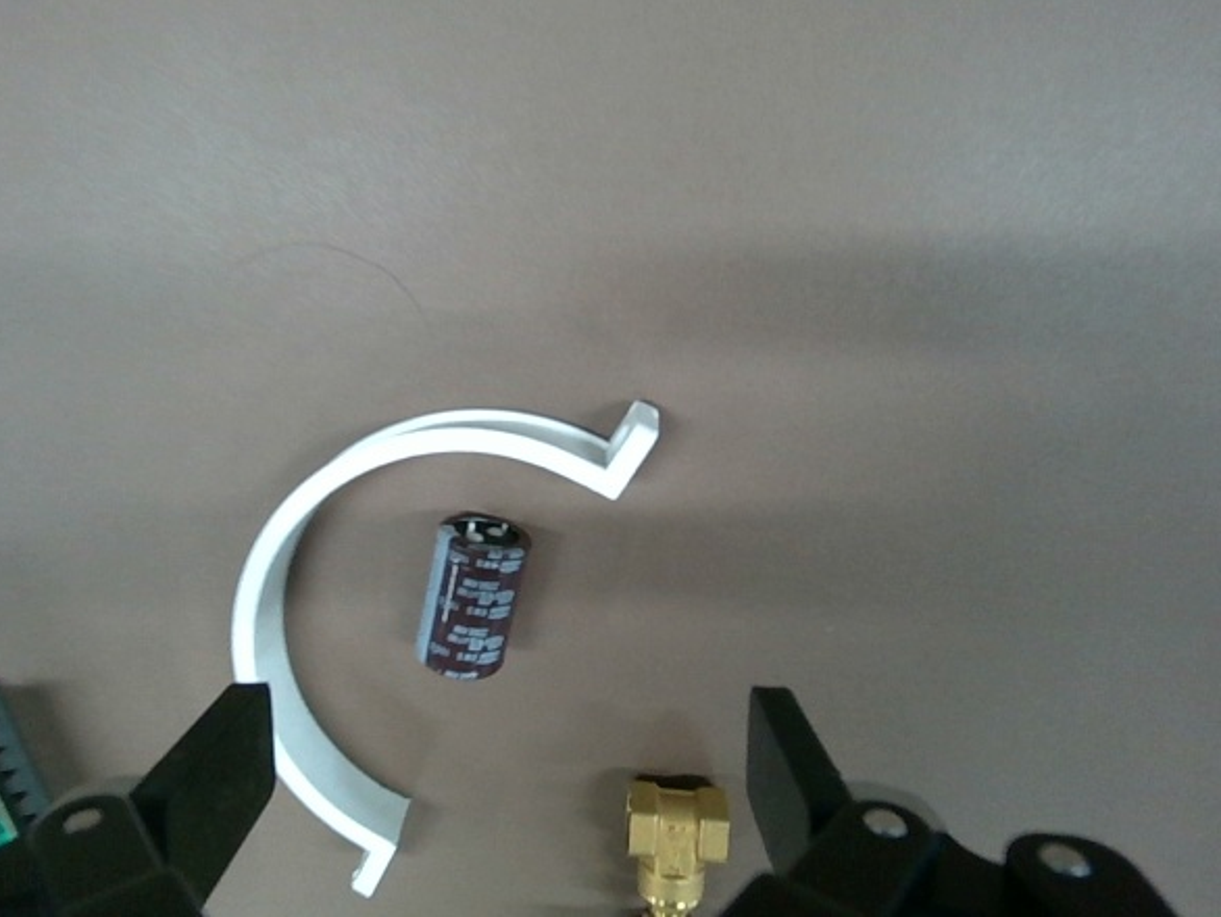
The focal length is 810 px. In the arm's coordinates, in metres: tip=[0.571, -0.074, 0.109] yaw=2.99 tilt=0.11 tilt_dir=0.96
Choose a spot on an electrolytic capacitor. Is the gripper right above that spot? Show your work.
Electrolytic capacitor: at (476, 597)
Where the gripper would land: (547, 546)
Error right in the image ≈ -0.020 m
Error up in the image ≈ -0.006 m
Image right, in the arm's axes = (cos(yaw), sin(yaw)) = (cos(2.99), sin(2.99)) = (-0.989, 0.151)
Image up, in the arm's axes = (-sin(yaw), cos(yaw)) = (-0.151, -0.989)
Move = error right · image right + error up · image up = -0.020 · (-0.989, 0.151) + (-0.006) · (-0.151, -0.989) = (0.021, 0.003) m
Goal = tip + move = (0.571, -0.074) + (0.021, 0.003) = (0.592, -0.071) m
Distance to move = √(0.021² + 0.003²) = 0.021 m
Lined up (within 0.02 m)? 0.021 ≥ 0.02, so no
